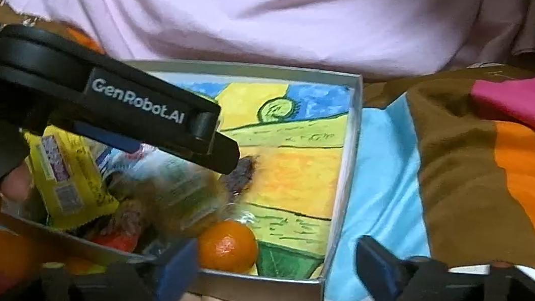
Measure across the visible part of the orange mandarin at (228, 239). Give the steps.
Real span ≈ 2.8 cm
Endpoints: (225, 271), (230, 220)
Span in the image = sqrt((230 - 225)^2 + (271 - 220)^2) = 51 px
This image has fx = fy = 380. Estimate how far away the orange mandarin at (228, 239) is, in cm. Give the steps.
Distance = focal length * real span / span in the image = 380 * 2.8 / 51 = 20.9 cm
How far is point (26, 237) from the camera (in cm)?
23.6
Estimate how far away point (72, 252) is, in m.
0.218
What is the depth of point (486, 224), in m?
0.196
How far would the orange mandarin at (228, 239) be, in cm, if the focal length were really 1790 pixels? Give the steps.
Distance = focal length * real span / span in the image = 1790 * 2.8 / 51 = 98.3 cm
